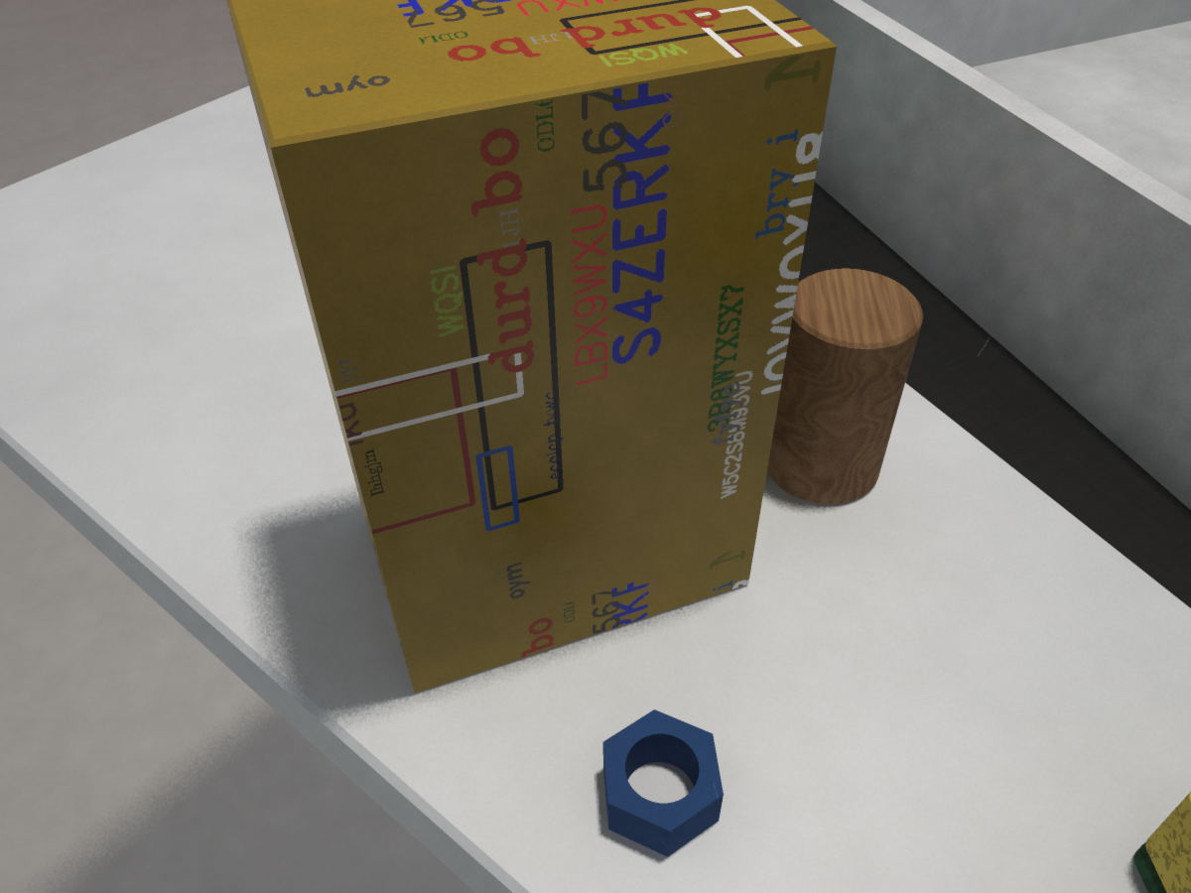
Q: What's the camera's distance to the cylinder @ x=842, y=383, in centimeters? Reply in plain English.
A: The distance between the camera and the cylinder @ x=842, y=383 comes out to 26.1 cm.
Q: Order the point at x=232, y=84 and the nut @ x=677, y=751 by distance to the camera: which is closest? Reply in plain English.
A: For the point at x=232, y=84 versus the nut @ x=677, y=751, closer to the camera is the nut @ x=677, y=751.
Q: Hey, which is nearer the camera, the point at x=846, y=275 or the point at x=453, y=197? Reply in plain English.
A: Between the point at x=846, y=275 and the point at x=453, y=197, the one closer to the camera is the point at x=453, y=197.
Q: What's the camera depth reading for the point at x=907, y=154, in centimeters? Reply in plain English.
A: The point at x=907, y=154 has a depth from the camera of 36.6 cm.
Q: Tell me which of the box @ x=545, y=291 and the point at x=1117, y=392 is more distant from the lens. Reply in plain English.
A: Of the box @ x=545, y=291 and the point at x=1117, y=392, the one farther from the camera is the point at x=1117, y=392.
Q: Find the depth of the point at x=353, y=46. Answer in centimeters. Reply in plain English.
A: From where the picture was taken, the point at x=353, y=46 is about 16.7 cm away.
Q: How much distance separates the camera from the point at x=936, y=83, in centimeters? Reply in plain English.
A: The photo places the point at x=936, y=83 at a depth of 34.1 cm.
